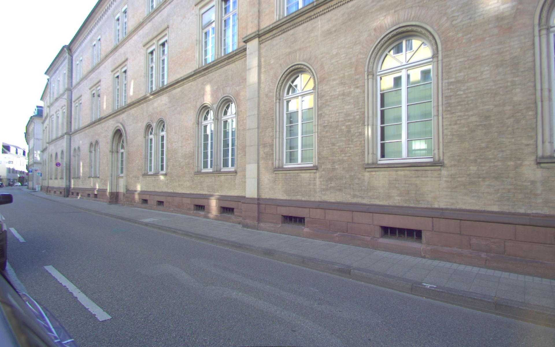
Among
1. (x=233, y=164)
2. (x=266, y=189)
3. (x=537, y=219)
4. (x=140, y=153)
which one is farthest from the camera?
(x=140, y=153)

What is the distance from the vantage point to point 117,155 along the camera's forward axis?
19.6 m

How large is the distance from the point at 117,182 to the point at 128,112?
196 inches

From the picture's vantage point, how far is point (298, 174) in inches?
307

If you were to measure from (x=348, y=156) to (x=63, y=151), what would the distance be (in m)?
31.3

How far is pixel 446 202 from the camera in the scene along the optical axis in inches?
211

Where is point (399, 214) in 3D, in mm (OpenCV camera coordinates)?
(2554, 815, 5824)

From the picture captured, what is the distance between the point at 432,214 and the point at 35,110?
72823 mm

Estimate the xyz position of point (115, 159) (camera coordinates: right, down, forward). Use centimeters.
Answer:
(-1070, -84, 1954)

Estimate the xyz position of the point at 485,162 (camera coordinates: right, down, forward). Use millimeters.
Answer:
(3654, -160, 4970)

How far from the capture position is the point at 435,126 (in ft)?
19.8

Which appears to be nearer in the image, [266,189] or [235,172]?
[266,189]

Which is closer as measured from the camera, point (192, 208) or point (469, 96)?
point (469, 96)

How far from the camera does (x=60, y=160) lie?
2919 cm

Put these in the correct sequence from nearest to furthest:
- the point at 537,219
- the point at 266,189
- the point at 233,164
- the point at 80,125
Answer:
the point at 537,219
the point at 266,189
the point at 233,164
the point at 80,125

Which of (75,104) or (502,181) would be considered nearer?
(502,181)

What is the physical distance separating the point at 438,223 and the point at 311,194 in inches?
119

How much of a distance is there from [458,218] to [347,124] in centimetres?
296

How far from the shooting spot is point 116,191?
19519 mm

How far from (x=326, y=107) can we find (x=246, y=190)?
4.01m

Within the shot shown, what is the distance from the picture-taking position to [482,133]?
4999 mm

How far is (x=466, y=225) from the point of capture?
5071mm

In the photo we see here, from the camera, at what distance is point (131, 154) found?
667 inches
